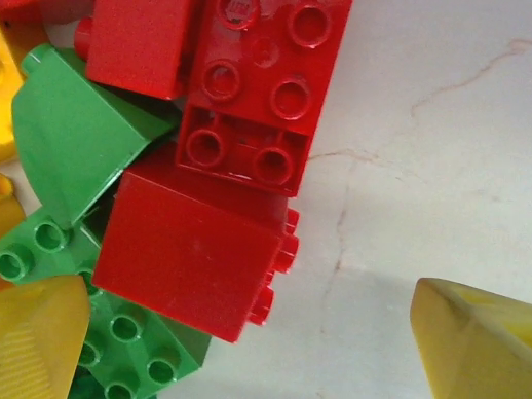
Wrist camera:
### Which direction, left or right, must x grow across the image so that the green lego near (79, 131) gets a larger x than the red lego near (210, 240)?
left

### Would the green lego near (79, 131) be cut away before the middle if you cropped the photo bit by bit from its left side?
yes

